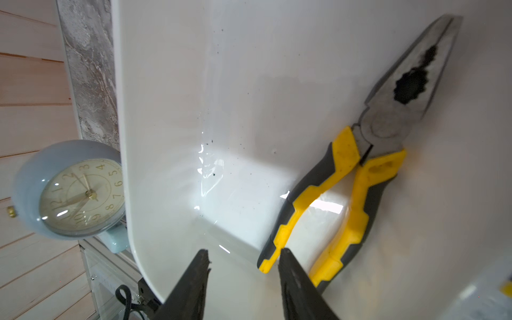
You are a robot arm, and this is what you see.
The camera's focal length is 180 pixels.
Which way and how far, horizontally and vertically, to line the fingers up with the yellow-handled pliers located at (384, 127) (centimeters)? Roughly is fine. right by 7 and up by 6
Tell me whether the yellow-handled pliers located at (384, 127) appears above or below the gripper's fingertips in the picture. above
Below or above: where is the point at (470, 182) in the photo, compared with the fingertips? above
